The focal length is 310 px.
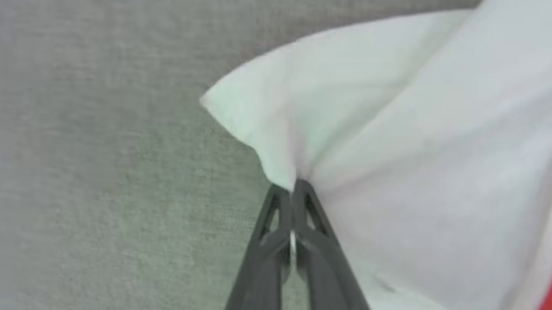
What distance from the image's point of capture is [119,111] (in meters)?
0.14

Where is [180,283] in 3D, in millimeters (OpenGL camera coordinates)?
(-46, -62, -152)

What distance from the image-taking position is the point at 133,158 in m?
0.14

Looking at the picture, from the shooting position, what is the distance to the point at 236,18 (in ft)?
0.36

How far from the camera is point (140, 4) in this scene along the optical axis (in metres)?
0.12

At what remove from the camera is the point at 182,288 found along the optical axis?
15.2 centimetres

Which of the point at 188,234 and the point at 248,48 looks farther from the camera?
the point at 188,234

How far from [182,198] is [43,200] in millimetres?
73

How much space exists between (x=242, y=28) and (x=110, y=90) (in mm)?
66

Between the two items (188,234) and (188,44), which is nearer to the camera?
(188,44)

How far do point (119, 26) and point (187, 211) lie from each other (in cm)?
8.3

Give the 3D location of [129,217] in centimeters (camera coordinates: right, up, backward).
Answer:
(-7.0, -3.0, -15.1)

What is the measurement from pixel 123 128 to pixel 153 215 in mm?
42

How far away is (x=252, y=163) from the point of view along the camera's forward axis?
0.411 ft

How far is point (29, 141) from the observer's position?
15.4 cm

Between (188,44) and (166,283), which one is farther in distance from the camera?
(166,283)

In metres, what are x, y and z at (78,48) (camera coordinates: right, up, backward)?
(-0.086, 0.046, -0.135)

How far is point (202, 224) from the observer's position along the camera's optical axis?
5.54 inches

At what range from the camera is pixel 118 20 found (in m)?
0.13

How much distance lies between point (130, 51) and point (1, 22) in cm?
7.6

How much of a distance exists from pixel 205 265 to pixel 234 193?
0.04 meters
